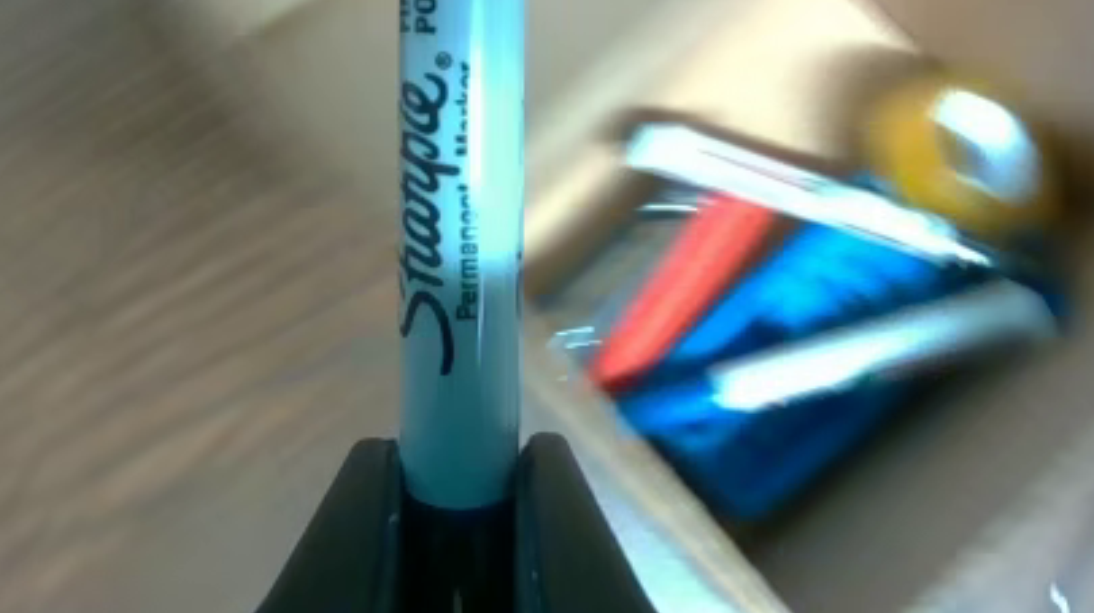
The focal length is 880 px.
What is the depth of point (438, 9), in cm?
7.3
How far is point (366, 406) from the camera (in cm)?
30.0
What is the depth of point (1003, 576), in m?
0.287
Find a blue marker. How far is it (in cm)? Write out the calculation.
Location: (465, 484)
Edges: (400, 170), (522, 171)
Span in pixels = sqrt((522 - 400)^2 + (171 - 170)^2) = 122 px
True span: about 1.1 cm
Depth = focal length * true span / span in pixels = 880 * 1.1 / 122 = 7.9 cm
